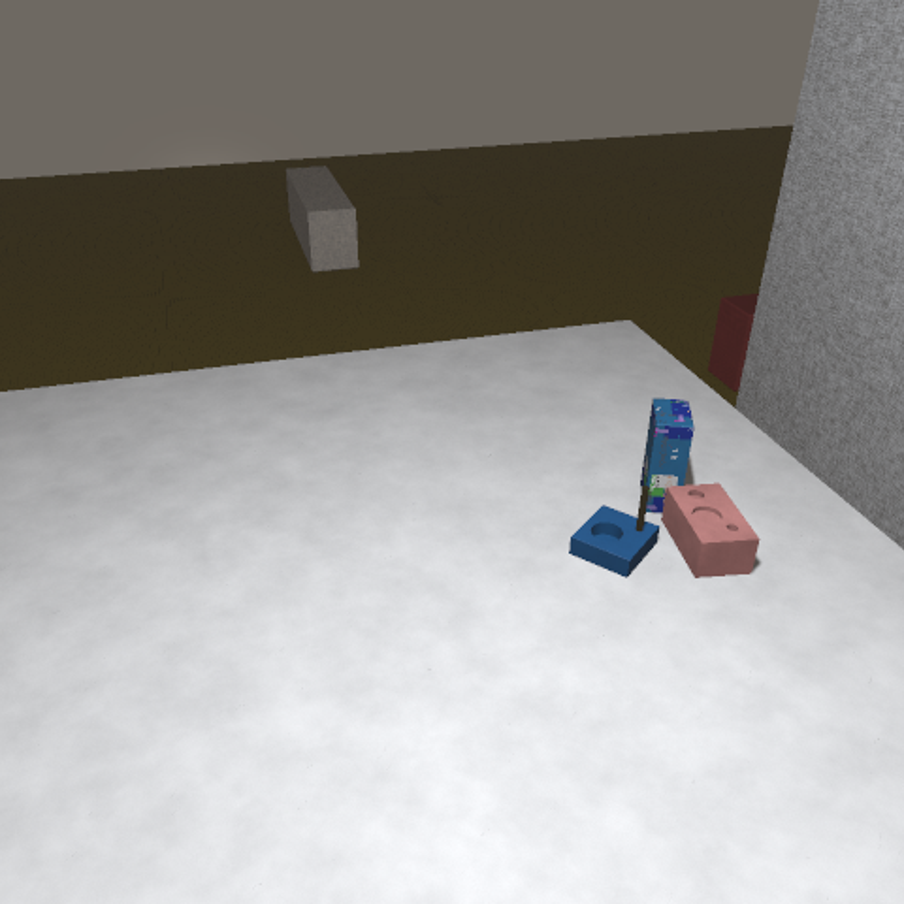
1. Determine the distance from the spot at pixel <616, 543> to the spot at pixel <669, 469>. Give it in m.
0.11
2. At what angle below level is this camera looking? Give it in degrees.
31
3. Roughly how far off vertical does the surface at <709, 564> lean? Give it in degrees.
0
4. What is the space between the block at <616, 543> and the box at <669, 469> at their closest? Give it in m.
0.04
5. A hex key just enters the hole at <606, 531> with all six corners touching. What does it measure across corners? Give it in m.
0.03
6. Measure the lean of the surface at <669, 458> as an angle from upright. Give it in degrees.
0
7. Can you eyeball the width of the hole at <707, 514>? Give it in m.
0.03
